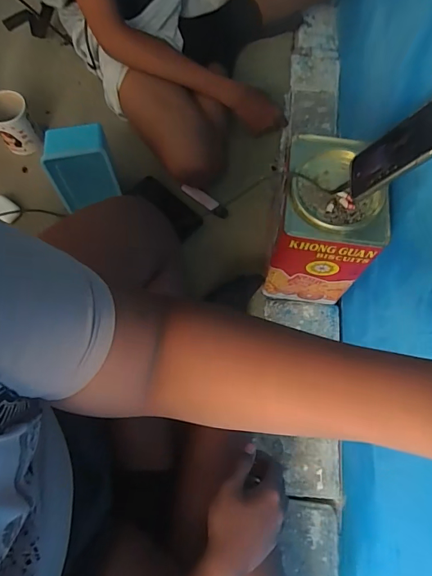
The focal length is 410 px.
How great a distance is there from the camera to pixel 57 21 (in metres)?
0.912

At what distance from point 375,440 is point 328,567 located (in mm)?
461

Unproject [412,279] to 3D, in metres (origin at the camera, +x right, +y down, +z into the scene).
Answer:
(0.241, -0.010, 0.496)

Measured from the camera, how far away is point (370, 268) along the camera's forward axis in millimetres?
631

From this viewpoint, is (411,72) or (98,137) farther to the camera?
(98,137)

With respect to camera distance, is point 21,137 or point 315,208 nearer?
point 315,208

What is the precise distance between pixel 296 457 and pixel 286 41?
3.130 feet

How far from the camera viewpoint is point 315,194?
56.8 cm

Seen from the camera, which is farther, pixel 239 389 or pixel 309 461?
pixel 309 461

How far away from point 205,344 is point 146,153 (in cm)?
63.9

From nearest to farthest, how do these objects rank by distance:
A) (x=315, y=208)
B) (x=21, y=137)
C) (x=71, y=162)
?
(x=315, y=208)
(x=71, y=162)
(x=21, y=137)

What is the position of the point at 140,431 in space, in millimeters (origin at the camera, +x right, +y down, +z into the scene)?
(-114, 216, 609)

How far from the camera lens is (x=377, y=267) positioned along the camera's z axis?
2.022ft

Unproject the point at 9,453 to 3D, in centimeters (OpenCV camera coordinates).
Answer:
(-13.1, 10.5, 25.6)

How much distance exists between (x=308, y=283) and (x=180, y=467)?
1.134 ft

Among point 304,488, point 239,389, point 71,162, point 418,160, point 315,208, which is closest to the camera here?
point 239,389

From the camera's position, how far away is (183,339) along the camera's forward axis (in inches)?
12.09

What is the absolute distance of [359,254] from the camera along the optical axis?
55.5 centimetres

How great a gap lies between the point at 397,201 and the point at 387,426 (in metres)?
0.393

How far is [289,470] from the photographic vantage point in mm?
640

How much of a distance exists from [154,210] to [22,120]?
354 mm

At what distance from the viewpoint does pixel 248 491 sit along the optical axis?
18.17 inches

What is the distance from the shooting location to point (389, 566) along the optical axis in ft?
1.487
